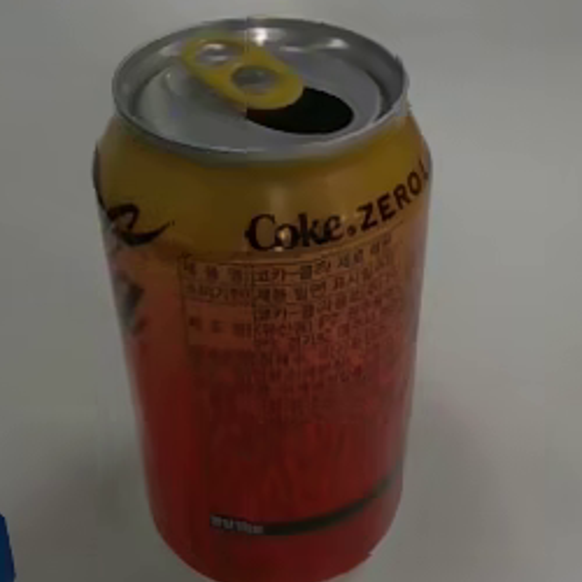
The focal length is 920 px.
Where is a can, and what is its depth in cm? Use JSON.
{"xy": [264, 233], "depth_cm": 15.6}
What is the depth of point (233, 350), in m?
0.170
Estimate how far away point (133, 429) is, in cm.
26.2
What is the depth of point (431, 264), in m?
0.330
